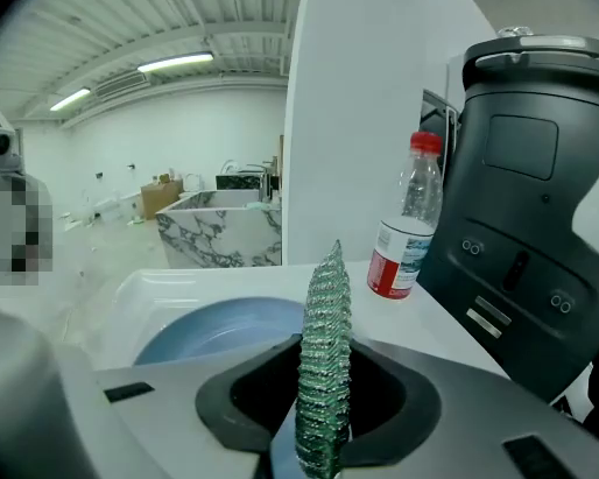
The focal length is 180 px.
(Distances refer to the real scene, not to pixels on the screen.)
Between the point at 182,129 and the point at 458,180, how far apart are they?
15.232 feet

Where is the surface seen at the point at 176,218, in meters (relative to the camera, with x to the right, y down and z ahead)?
(-0.432, -0.077, 0.562)

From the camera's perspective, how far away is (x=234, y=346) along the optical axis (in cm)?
17.5

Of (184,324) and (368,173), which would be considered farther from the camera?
(368,173)

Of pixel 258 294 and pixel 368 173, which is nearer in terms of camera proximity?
pixel 258 294

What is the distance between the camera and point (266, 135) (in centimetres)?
342.6

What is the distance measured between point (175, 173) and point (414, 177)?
4.658 meters

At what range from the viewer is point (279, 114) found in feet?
10.734

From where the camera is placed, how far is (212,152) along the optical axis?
3.438 m

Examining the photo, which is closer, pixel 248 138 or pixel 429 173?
pixel 429 173

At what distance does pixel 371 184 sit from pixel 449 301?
36.4 centimetres

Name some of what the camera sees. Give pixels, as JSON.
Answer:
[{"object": "black bin", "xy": [538, 219]}, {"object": "green mesh scrubber", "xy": [328, 336]}, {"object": "water bottle", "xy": [409, 236]}]

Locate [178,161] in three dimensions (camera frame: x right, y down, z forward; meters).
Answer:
(-2.691, -1.734, 3.409)

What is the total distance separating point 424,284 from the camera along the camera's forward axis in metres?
0.432

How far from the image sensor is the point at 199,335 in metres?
0.169

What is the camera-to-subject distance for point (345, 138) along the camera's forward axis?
26.1 cm

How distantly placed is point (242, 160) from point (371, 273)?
401.2 cm

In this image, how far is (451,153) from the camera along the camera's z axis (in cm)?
55.6
